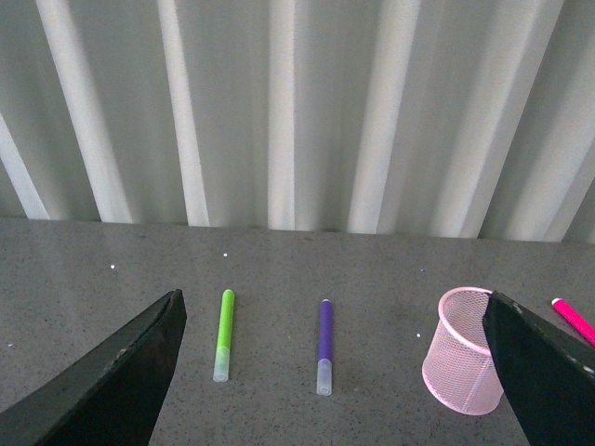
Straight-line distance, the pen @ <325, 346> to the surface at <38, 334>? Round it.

~34 centimeters

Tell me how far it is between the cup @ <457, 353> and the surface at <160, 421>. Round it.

~29 centimeters

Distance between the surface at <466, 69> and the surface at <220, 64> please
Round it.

~36 centimeters

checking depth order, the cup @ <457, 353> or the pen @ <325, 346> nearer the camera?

the cup

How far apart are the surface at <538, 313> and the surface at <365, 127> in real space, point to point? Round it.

~36 centimeters

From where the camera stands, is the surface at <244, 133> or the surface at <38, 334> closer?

the surface at <38, 334>

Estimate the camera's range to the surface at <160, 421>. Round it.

~35 centimeters

